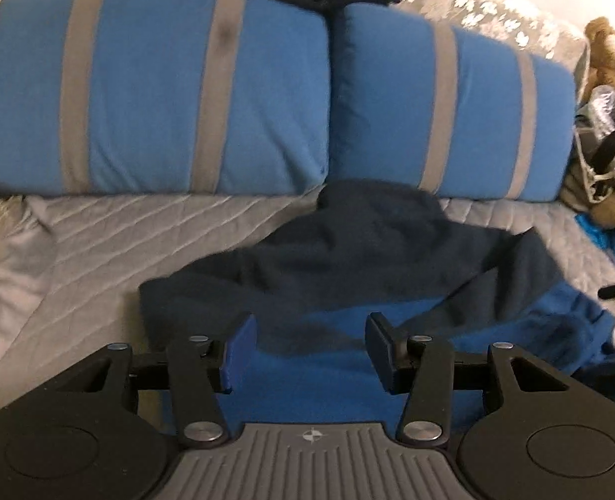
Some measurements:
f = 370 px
what depth is the spot at pixel x=545, y=237 at -> 56.4cm
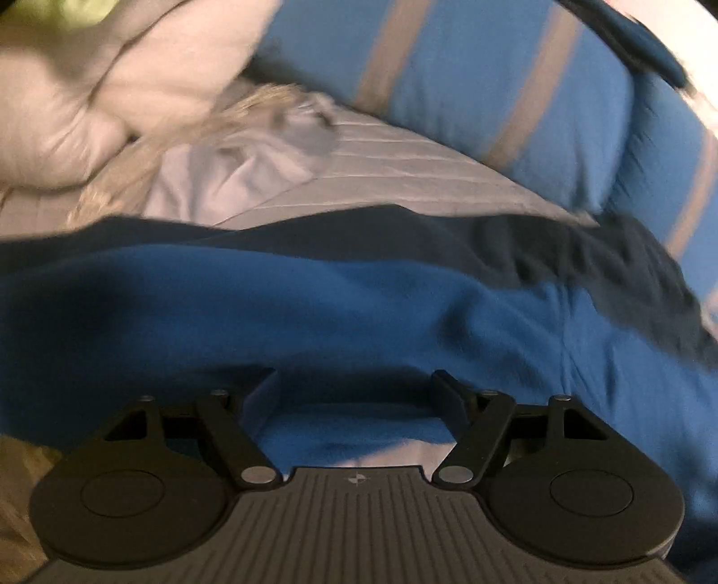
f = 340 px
what depth is the spot at pixel x=600, y=397 at -> 18.1cm
